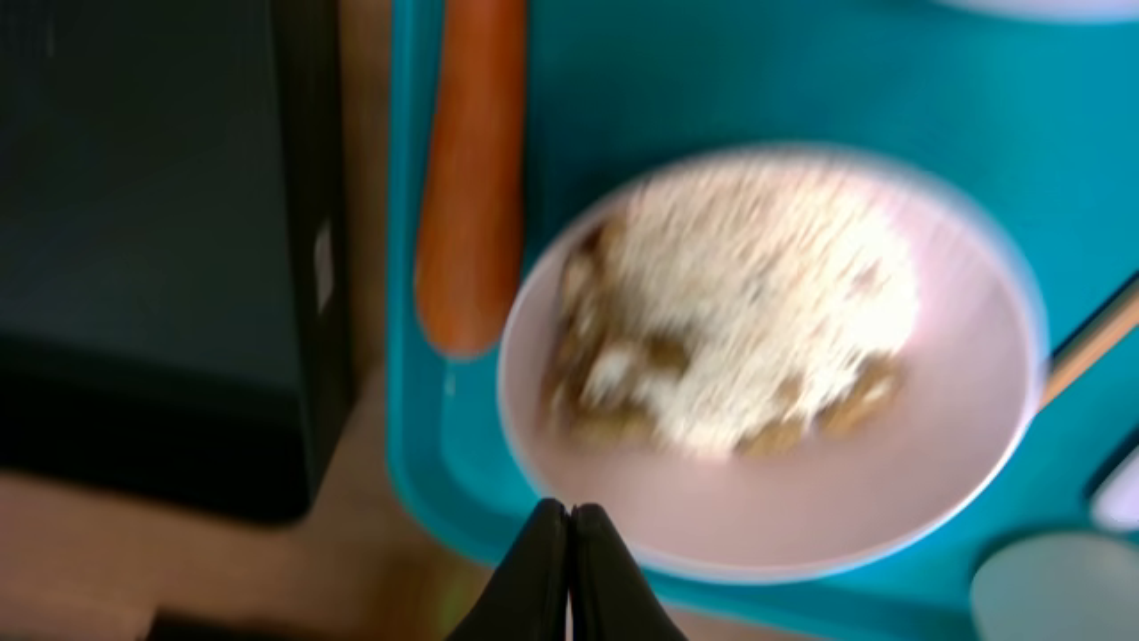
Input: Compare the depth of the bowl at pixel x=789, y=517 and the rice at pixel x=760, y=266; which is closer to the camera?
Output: The rice sits closer.
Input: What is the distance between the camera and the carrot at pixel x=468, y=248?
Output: 14.8 centimeters, roughly.
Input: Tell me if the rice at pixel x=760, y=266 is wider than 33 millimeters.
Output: yes
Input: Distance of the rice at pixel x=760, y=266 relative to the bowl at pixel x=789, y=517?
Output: 7.8 centimeters
